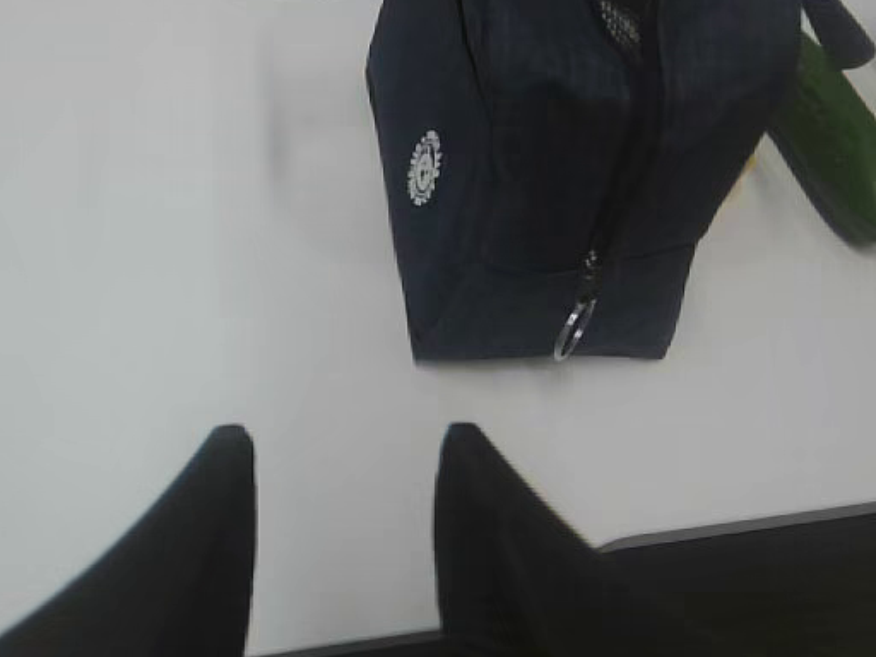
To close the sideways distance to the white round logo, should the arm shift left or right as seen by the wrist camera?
right
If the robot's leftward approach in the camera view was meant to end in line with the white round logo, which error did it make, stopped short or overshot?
overshot
